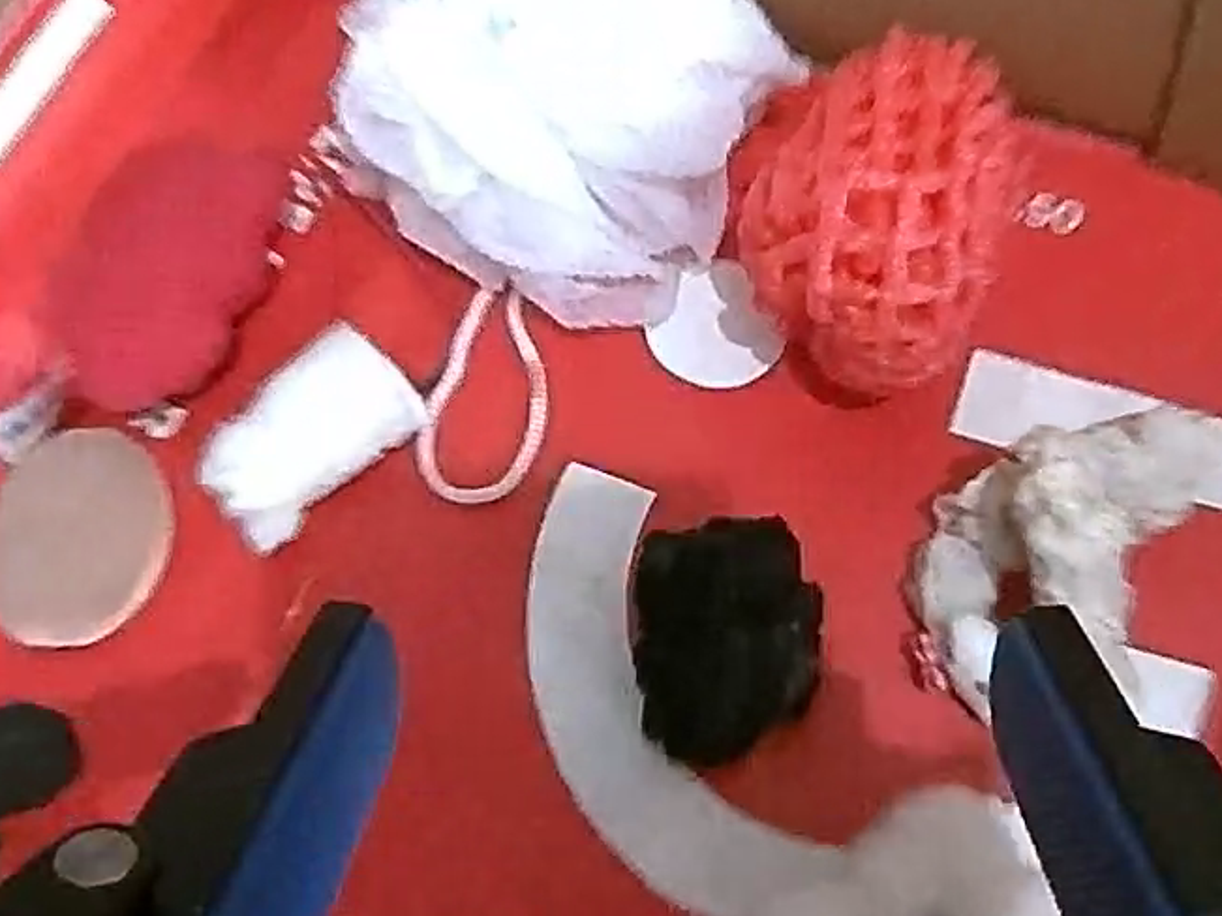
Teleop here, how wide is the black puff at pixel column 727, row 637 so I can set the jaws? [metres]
0.033 m
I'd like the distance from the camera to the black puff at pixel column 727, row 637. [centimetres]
18.8 cm
